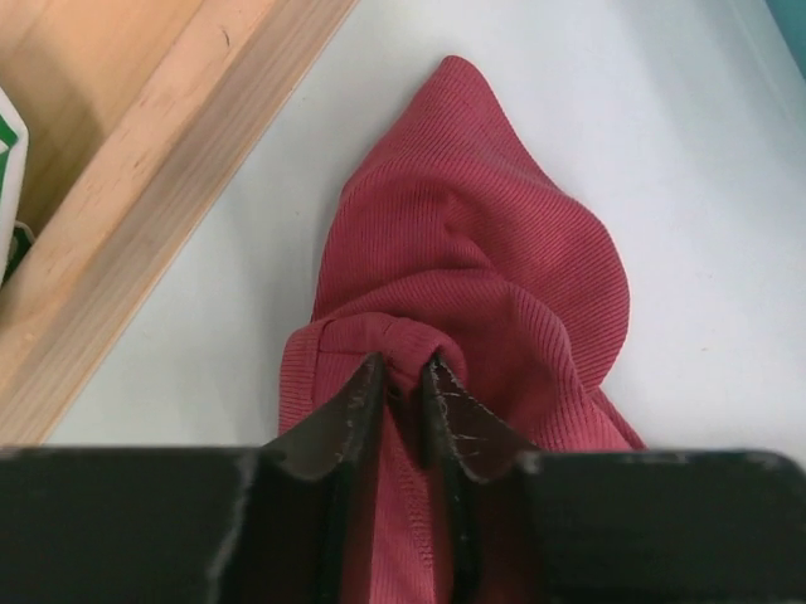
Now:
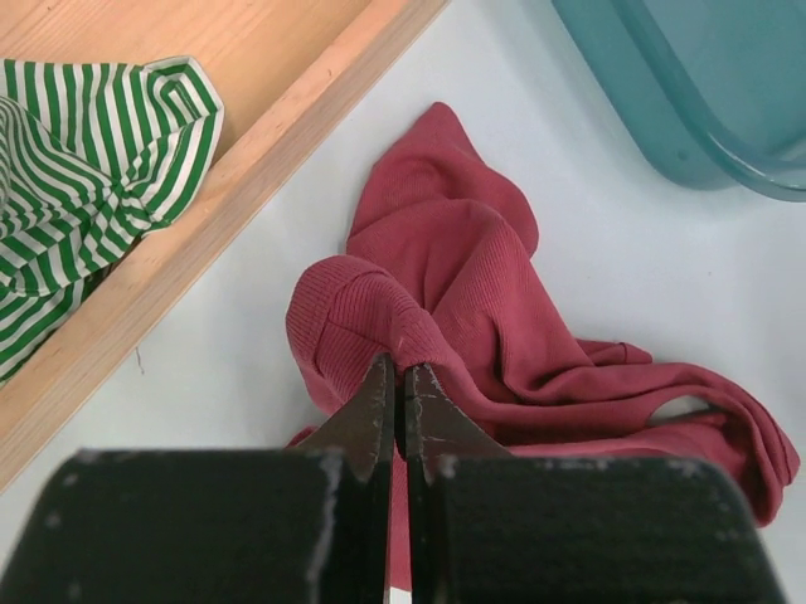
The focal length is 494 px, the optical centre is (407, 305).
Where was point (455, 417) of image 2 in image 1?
on the gripper
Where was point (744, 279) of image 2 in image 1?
out of view
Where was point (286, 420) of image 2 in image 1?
hidden
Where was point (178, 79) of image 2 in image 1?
out of view
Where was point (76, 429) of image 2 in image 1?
out of view
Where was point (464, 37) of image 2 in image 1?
out of view
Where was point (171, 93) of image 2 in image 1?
out of view
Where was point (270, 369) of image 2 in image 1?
hidden
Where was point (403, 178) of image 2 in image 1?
[392, 217]
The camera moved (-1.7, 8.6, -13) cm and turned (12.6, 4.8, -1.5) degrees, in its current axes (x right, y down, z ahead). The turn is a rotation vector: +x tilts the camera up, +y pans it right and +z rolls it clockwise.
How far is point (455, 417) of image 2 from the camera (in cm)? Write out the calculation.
Match in image 1: it moves with the camera, so can't triangulate
Depth ≈ 9.5 cm
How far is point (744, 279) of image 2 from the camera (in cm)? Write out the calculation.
Match in image 1: out of view, so can't triangulate
Depth ≈ 34.5 cm
